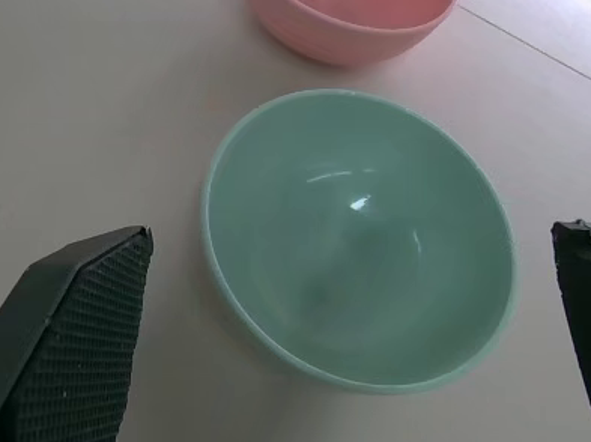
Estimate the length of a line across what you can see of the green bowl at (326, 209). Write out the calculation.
Actual span ≈ 12.2 cm
Opposite edges: (239, 122), (473, 356)
Span in the image = sqrt((473 - 239)^2 + (356 - 122)^2) = 331 px
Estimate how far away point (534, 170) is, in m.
0.355
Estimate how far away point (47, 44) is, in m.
0.288
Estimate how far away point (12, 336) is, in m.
0.065
